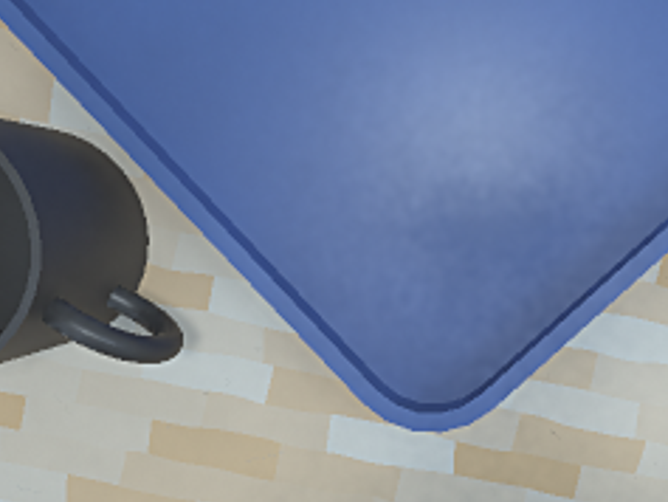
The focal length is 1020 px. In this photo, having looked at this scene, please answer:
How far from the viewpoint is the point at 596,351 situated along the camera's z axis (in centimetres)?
40.9

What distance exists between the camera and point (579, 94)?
403mm

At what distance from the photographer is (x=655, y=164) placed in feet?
1.312

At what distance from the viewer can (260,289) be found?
404 mm

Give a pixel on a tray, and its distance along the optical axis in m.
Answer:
[441, 52], 0.411 m

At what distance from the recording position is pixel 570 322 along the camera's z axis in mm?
387
